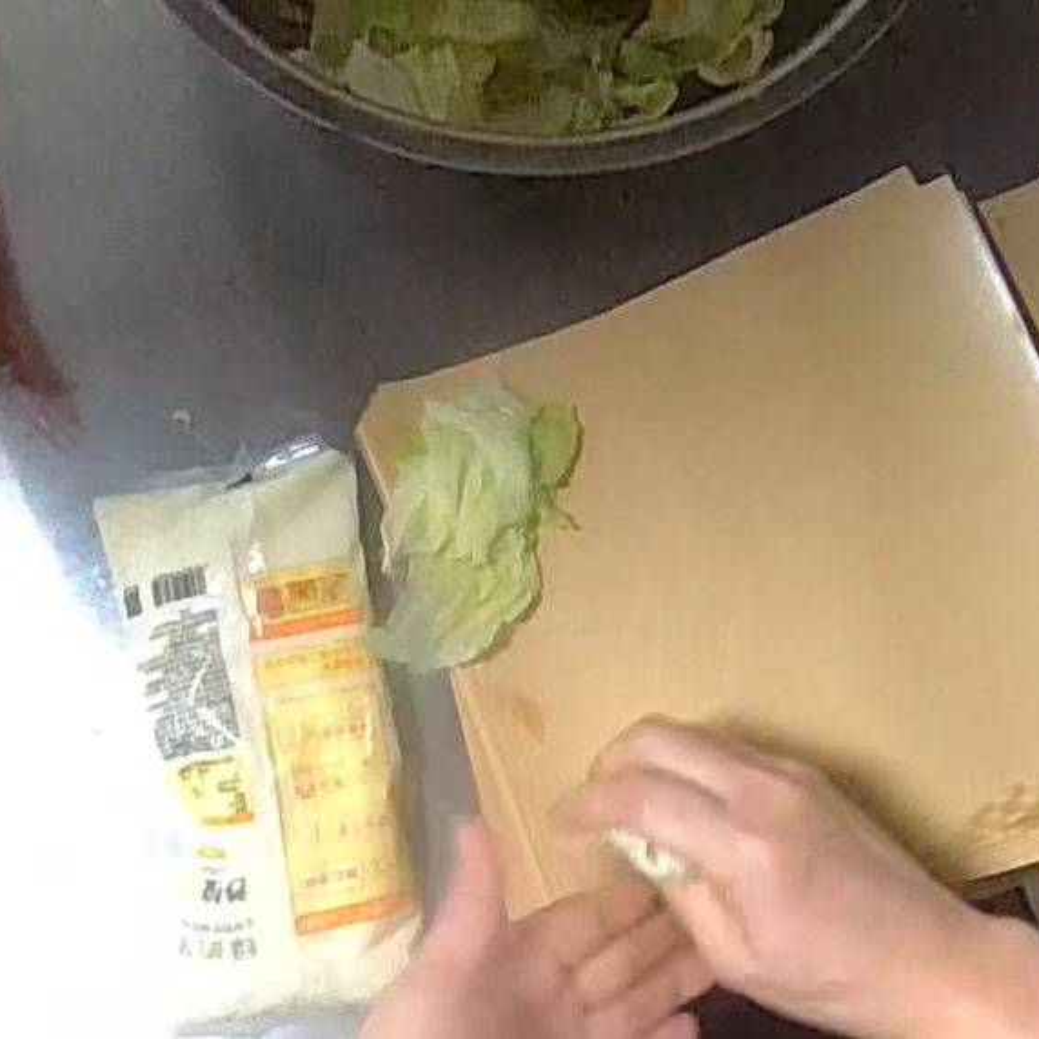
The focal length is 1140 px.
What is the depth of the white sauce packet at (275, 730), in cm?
51.9
